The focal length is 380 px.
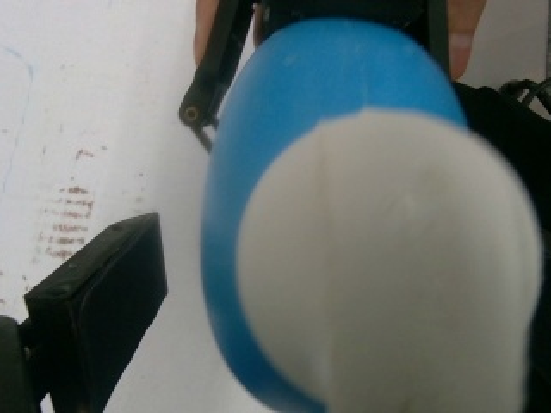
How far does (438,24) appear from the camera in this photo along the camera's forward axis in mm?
107

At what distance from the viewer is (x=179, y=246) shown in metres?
0.33

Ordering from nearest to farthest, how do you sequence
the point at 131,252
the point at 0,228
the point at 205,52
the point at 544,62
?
the point at 131,252 → the point at 205,52 → the point at 0,228 → the point at 544,62

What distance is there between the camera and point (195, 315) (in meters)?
0.32

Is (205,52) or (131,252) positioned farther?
(205,52)

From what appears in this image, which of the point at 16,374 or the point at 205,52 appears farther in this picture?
the point at 205,52

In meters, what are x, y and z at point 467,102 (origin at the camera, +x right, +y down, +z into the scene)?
(0.234, -0.127, 0.451)

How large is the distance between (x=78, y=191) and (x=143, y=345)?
0.14m

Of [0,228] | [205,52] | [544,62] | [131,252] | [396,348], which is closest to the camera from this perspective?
[396,348]

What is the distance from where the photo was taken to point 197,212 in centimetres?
33.3

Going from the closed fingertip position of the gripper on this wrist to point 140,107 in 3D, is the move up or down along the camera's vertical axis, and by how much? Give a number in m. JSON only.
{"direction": "up", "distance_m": 0.098}

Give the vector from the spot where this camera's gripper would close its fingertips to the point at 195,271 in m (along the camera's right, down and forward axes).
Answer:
(-0.081, 0.049, 0.214)

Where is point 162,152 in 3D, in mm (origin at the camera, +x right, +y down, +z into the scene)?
(-101, -49, 338)

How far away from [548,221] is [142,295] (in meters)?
0.39

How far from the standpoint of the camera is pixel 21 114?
1.102 feet

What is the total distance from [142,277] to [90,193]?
10.33 inches

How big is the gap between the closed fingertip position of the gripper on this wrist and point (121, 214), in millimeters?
261

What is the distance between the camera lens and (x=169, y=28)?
352 mm

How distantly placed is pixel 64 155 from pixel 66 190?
0.03 metres

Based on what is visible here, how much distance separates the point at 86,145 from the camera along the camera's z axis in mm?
335

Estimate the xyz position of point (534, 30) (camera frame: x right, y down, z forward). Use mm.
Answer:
(750, -511, 1061)

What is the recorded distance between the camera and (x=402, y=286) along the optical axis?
1.71 inches

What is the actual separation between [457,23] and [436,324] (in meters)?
0.11

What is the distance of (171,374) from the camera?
0.32 m

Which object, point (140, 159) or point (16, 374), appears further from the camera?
point (140, 159)

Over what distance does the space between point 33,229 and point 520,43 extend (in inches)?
49.83

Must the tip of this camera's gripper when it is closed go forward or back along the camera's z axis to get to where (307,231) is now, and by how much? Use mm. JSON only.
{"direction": "back", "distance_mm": 68}
